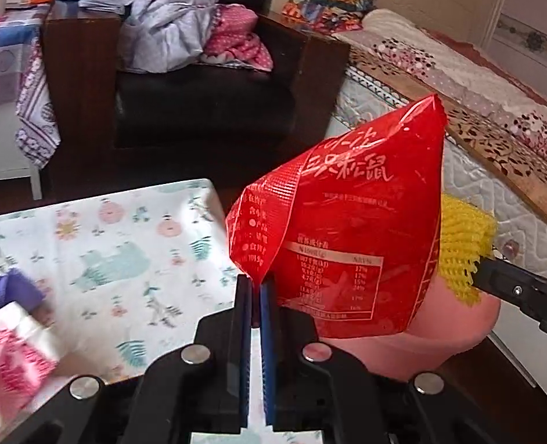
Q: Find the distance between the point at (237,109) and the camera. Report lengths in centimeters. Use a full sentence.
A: The camera is separated from the point at (237,109) by 98 centimeters.
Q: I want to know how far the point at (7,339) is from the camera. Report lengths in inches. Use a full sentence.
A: Seen from the camera, the point at (7,339) lies at a depth of 6 inches.
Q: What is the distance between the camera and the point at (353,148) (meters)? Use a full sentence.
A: Looking through the camera, the point at (353,148) is about 0.11 meters away.
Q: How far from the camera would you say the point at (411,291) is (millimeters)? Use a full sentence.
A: Along the camera's viewing axis, the point at (411,291) is 125 millimeters out.
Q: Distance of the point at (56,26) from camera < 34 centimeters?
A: no
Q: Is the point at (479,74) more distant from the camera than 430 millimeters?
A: yes
